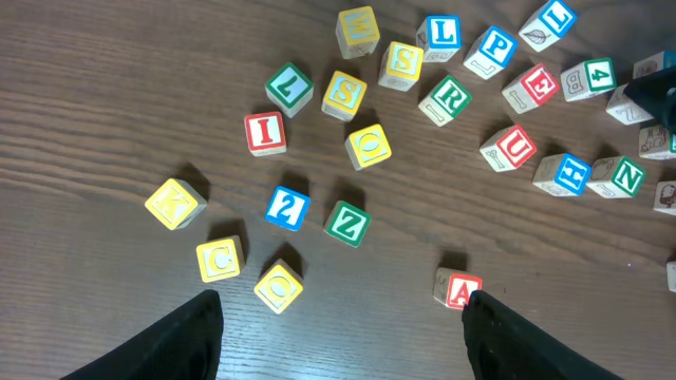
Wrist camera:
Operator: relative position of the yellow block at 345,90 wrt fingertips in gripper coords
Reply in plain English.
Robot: Roughly 5 mm to the right, 21 mm up and 225 mm forward.
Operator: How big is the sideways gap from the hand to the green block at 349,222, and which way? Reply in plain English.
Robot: Roughly 7 mm to the right.
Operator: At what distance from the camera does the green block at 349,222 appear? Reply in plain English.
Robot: Around 285 mm.
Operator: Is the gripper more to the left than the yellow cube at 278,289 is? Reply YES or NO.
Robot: NO.
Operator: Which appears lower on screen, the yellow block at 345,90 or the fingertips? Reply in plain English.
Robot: In the shot, the fingertips appear lower than the yellow block at 345,90.
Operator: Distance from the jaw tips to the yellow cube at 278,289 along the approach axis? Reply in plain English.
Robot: Something like 142 mm.
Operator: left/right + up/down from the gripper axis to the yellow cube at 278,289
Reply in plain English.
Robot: The in-plane displacement from the gripper axis to the yellow cube at 278,289 amounts to 50 mm to the left and 121 mm down.
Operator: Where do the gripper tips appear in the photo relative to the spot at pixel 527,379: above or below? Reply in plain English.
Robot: The gripper tips appear above the spot at pixel 527,379 in the photo.
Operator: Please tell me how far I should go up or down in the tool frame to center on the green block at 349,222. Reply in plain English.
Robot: The up/down offset of the green block at 349,222 from the tool axis, in gripper coordinates, is 77 mm down.
